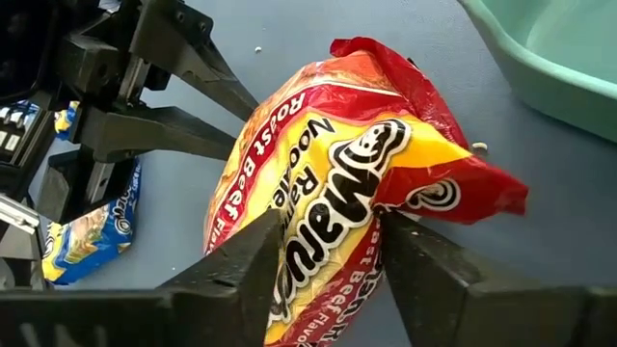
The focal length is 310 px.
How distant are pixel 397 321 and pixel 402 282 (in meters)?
0.047

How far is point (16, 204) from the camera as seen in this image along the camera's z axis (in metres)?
0.415

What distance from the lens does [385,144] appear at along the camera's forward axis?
0.275ft

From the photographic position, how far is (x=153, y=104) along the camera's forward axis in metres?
0.304

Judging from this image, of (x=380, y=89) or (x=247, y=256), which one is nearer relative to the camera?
(x=247, y=256)

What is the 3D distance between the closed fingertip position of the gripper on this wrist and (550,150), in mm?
81

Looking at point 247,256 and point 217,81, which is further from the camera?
point 217,81

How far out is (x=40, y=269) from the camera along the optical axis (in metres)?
0.351

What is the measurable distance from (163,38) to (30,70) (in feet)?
0.197

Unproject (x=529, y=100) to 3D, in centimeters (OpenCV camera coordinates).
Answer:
(7.6, -2.4, 10.6)

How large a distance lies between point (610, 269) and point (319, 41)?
0.562 ft

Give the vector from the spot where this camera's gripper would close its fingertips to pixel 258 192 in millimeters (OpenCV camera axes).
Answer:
(-27, -11, 4)

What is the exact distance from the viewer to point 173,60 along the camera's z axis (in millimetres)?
150

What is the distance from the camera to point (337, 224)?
0.284 feet

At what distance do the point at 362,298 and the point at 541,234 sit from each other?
0.213ft

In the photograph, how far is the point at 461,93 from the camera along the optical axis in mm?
135

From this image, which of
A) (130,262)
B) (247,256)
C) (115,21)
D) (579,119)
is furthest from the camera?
(130,262)

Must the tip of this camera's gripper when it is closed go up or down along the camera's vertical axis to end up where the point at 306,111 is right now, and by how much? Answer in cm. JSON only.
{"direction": "up", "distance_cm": 3.8}

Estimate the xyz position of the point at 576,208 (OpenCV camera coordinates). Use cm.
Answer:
(8.9, 1.2, 10.2)

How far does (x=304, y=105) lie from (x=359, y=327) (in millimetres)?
94

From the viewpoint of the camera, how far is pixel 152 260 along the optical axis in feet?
0.756

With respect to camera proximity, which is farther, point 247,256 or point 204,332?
point 247,256

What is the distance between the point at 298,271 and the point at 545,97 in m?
0.088

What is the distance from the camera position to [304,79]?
0.367 feet

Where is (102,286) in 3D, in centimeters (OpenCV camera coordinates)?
(-17.0, 9.7, 26.2)

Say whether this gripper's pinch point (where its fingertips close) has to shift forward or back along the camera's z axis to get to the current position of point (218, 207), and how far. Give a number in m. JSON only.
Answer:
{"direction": "forward", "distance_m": 0.020}

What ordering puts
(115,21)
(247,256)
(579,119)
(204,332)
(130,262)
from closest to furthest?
(204,332) < (247,256) < (579,119) < (115,21) < (130,262)
